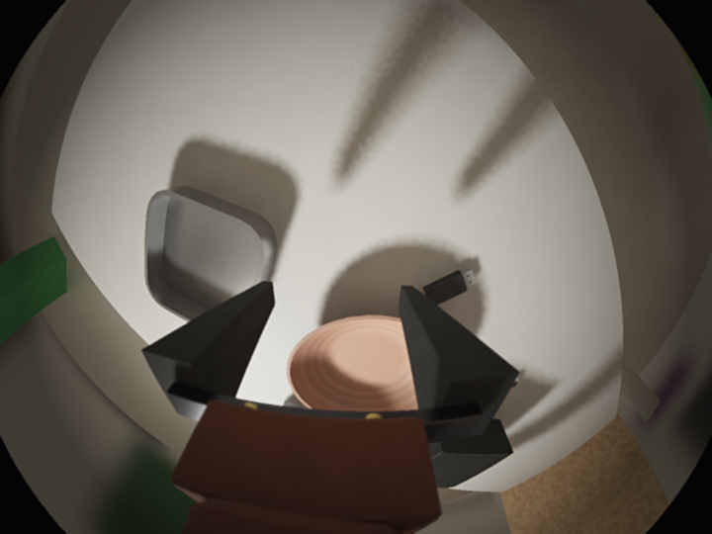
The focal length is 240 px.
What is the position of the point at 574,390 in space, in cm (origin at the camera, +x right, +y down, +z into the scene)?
(37.5, 21.2, 26.3)

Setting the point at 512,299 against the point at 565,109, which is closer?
the point at 512,299

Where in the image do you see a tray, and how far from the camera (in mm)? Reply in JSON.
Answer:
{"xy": [203, 250], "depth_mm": 181}

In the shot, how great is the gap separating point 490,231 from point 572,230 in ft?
0.323

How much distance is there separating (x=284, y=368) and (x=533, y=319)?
0.868 ft

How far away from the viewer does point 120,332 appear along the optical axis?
133.3cm

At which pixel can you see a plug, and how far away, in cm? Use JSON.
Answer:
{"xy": [449, 286], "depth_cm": 18.0}

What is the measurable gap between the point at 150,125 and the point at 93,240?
0.183 m

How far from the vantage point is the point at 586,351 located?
228mm

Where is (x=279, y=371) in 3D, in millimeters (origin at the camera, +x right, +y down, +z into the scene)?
(-81, 110, 234)

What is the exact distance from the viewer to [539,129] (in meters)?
0.136

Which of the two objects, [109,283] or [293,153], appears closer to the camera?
[293,153]

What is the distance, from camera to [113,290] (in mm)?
208

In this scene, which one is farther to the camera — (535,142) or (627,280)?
(627,280)

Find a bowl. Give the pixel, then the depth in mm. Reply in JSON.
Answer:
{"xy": [353, 366], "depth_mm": 221}

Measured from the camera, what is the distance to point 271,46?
12.1cm

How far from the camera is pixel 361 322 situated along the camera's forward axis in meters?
0.192

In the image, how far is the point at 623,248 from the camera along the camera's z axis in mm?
946

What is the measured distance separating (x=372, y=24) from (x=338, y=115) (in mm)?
81

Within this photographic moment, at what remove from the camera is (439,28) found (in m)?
0.112
